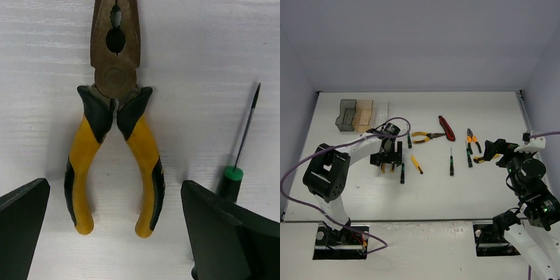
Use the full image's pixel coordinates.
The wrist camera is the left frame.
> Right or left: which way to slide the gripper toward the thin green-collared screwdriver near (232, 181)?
Right
